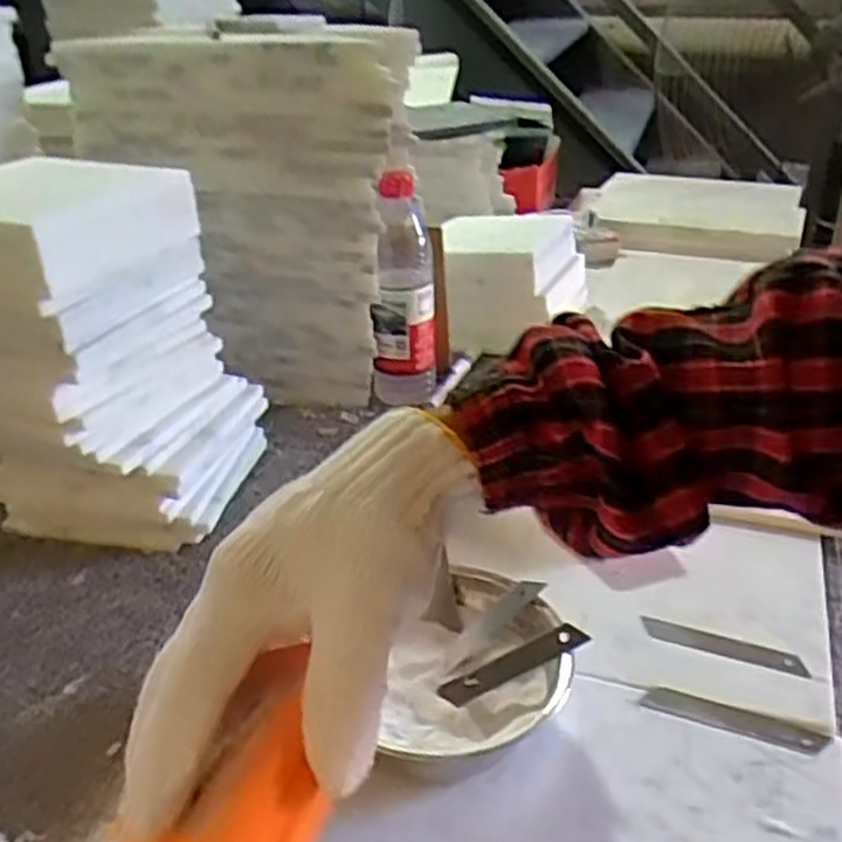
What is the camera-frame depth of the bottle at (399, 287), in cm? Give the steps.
Opposite edges: (402, 168), (400, 406)
Real span across the view ≈ 23.0 cm
Apparent span = sqrt((402 - 400)^2 + (406 - 168)^2) = 238 px
Focal length ≈ 870 px
Depth = focal length * real span / apparent span = 870 * 23.0 / 238 = 84.1 cm
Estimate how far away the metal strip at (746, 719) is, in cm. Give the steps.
Opposite edges: (643, 694), (826, 745)
Real span across the view ≈ 11.1 cm
Apparent span = sqrt((826 - 643)^2 + (745 - 694)^2) = 190 px
Depth = focal length * real span / apparent span = 870 * 11.1 / 190 = 50.8 cm
